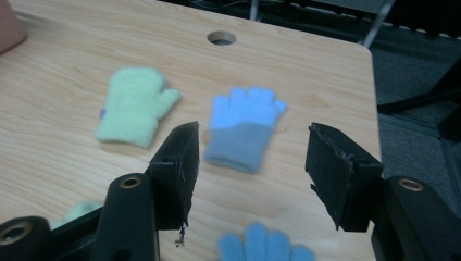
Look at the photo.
The fluffy blue knitted glove at column 247, row 112: how wide? Answer in centimetres. Format: JSON

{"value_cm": 7.0}

